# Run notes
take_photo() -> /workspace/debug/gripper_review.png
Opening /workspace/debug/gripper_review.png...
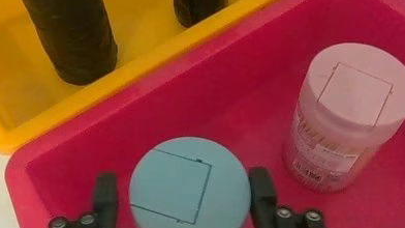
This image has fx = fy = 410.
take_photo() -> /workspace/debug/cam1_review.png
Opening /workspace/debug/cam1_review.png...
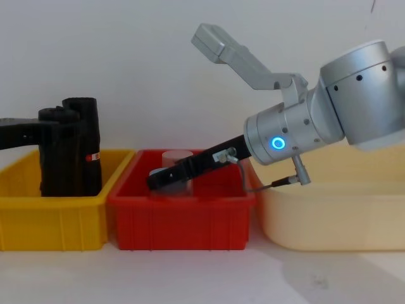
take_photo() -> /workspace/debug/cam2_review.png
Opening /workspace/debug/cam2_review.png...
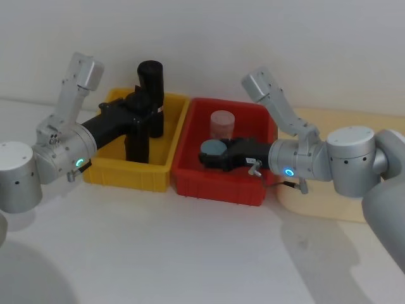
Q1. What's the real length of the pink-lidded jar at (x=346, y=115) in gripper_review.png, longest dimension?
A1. Around 8.5 centimeters long.

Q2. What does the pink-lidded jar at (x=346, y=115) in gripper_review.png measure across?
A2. 4.7 centimeters or so.

